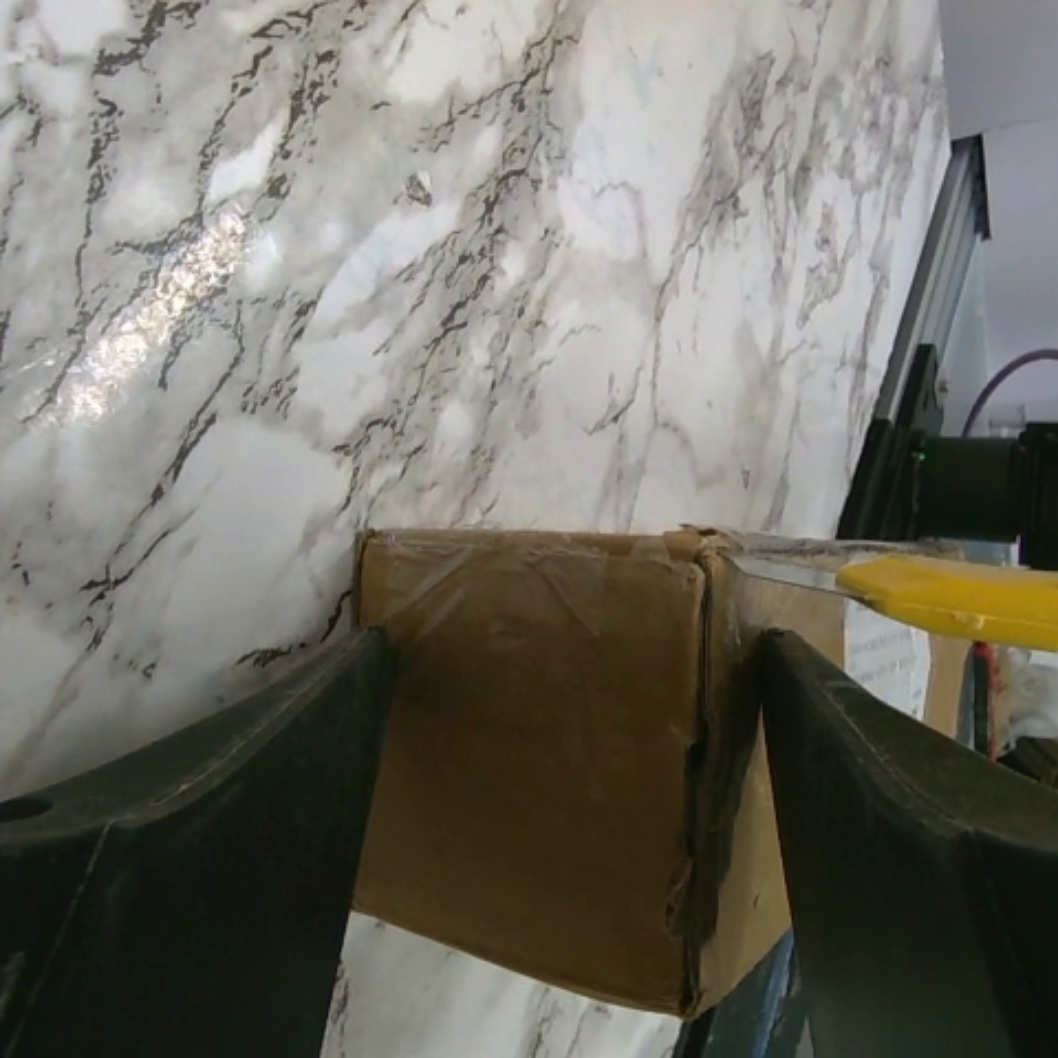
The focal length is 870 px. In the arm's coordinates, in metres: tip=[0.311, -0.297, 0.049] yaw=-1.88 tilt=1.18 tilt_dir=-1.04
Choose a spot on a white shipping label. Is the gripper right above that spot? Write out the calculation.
White shipping label: pixel (887, 651)
Where the gripper would land: (568, 648)
Error right in the picture ≈ 0.079 m
Error up in the picture ≈ -0.013 m
Picture right, in the arm's axes = (cos(yaw), sin(yaw)) = (cos(-1.88), sin(-1.88)) = (-0.304, -0.953)
Picture up, in the arm's axes = (-sin(yaw), cos(yaw)) = (0.953, -0.304)
Move = error right × picture right + error up × picture up = 0.079 × (-0.304, -0.953) + (-0.013) × (0.953, -0.304) = (-0.036, -0.071) m
Target = tip + move = (0.311, -0.297) + (-0.036, -0.071) = (0.275, -0.368) m
Length of the move = √((-0.036)² + (-0.071)²) = 0.080 m
Lined up (within 0.02 m)? 0.080 ≥ 0.02, so no
